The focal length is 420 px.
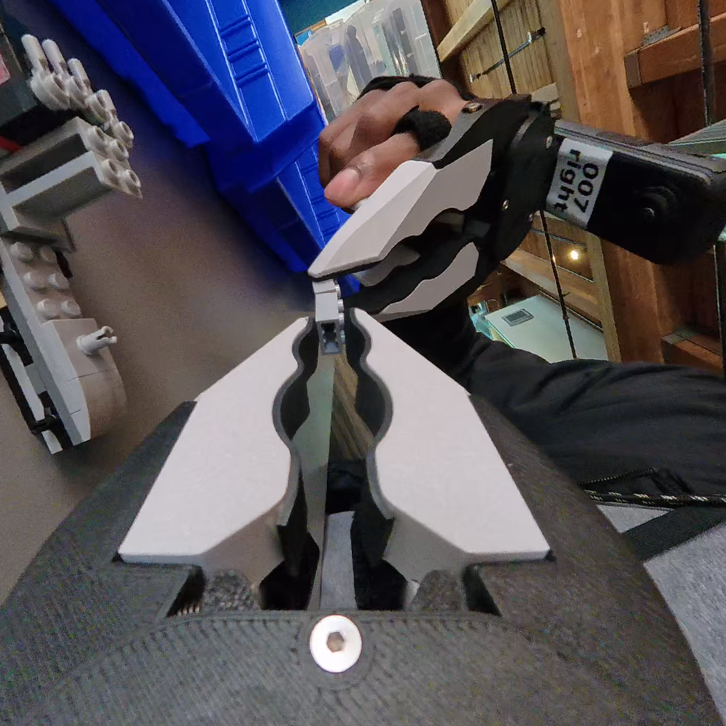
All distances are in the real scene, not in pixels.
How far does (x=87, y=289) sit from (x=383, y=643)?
6.09 inches

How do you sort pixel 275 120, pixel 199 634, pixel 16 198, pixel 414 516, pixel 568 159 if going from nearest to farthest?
pixel 199 634 < pixel 414 516 < pixel 16 198 < pixel 568 159 < pixel 275 120

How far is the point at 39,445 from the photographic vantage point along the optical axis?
0.107 m

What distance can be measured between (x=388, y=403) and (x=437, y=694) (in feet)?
0.181

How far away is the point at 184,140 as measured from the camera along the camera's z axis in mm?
293

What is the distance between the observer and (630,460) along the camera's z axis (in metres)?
0.290

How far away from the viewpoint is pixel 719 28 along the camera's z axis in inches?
98.03

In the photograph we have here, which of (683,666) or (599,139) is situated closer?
(683,666)

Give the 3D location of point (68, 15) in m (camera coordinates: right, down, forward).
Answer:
(-0.145, -0.171, 0.195)

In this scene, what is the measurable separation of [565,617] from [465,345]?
1.222ft

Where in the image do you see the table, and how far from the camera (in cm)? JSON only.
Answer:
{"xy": [170, 273], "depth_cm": 21.3}

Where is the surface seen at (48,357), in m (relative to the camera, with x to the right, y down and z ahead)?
(-0.082, -0.001, 0.102)

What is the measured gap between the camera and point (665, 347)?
4237 millimetres

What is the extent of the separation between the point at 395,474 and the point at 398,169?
13.4 cm

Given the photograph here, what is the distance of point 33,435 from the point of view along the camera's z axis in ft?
0.348

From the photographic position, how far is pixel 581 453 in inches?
12.17

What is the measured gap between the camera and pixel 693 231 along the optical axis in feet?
0.616

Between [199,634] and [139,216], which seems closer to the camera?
[199,634]
